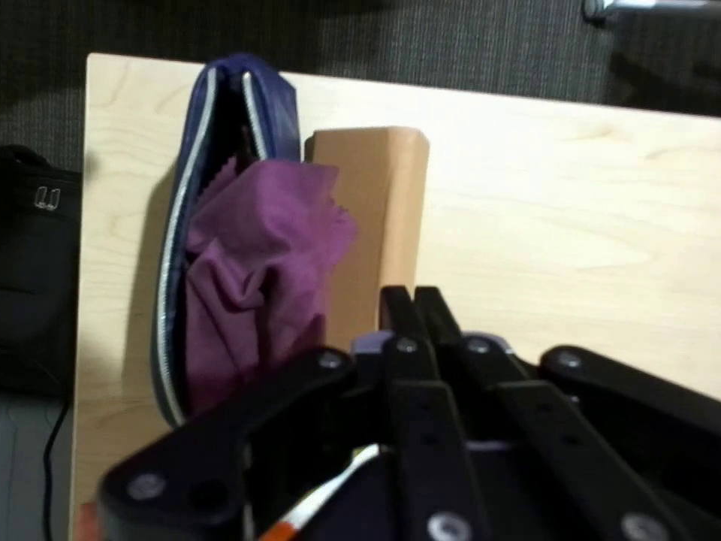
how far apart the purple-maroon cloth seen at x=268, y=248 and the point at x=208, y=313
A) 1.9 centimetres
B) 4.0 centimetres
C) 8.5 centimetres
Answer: B) 4.0 centimetres
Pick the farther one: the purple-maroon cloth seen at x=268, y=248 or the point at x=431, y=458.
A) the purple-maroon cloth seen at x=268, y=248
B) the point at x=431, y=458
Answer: A) the purple-maroon cloth seen at x=268, y=248
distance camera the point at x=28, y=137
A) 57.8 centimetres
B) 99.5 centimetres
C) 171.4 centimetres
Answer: B) 99.5 centimetres
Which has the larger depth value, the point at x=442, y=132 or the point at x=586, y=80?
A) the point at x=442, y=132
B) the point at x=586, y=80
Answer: B) the point at x=586, y=80
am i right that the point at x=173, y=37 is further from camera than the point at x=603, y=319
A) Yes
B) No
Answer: A) Yes
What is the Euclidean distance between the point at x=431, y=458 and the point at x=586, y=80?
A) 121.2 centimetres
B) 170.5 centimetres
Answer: A) 121.2 centimetres
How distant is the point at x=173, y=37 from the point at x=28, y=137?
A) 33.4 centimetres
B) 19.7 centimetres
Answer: A) 33.4 centimetres
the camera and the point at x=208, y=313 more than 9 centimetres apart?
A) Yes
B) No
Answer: A) Yes
